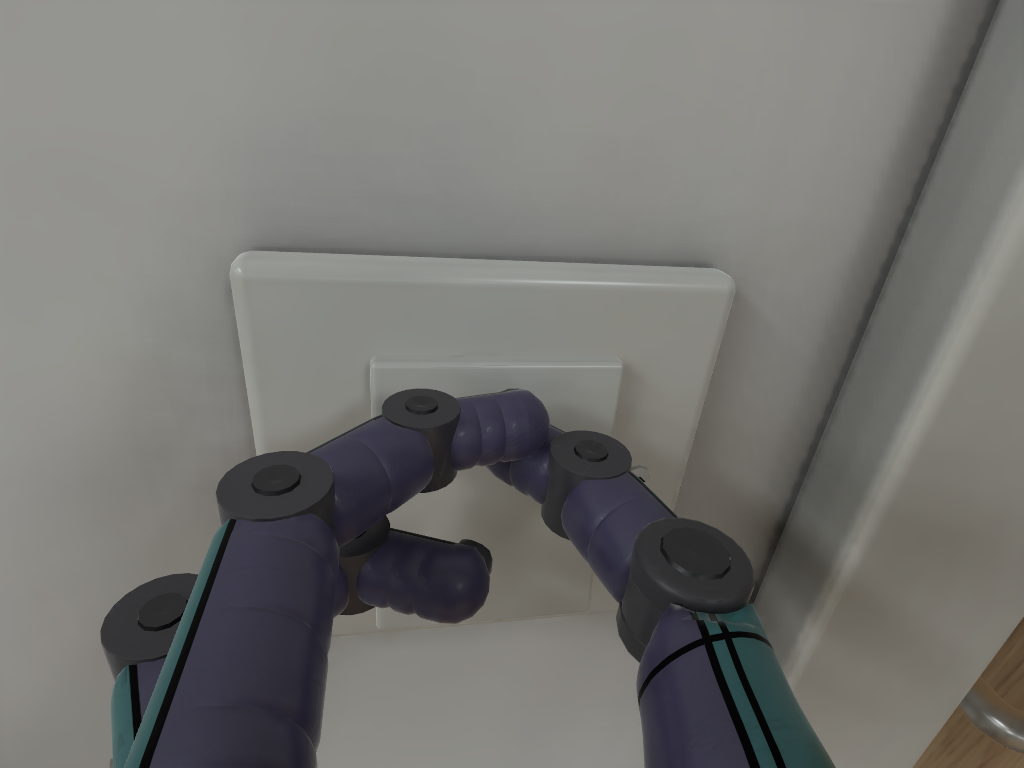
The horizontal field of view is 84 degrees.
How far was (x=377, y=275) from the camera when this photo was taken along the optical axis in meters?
0.09

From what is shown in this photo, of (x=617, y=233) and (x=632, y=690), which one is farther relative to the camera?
(x=632, y=690)

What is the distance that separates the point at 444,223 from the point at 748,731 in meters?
0.08

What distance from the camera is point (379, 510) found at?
66 mm

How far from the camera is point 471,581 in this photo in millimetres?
72

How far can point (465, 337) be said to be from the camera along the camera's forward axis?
0.315ft

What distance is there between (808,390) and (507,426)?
0.270 feet

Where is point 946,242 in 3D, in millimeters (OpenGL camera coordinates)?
(77, 25, -100)

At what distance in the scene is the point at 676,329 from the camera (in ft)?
0.34

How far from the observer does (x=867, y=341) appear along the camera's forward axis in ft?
0.38

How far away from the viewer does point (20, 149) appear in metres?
0.08

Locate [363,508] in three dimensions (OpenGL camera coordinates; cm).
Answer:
(-1.7, -1.4, -6.4)

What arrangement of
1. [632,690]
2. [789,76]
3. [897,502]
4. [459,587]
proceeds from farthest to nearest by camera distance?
[632,690] → [897,502] → [789,76] → [459,587]

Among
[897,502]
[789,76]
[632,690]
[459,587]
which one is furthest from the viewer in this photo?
[632,690]

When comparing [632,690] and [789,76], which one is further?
[632,690]

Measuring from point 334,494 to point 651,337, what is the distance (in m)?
0.06

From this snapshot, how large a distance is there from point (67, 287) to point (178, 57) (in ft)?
0.13

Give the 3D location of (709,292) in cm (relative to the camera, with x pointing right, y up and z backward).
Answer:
(3.5, 1.6, -10.0)

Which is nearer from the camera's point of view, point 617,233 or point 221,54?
point 221,54

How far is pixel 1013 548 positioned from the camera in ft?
0.43

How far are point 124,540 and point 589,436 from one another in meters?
0.10

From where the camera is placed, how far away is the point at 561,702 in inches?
6.56

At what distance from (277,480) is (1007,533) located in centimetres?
15.5
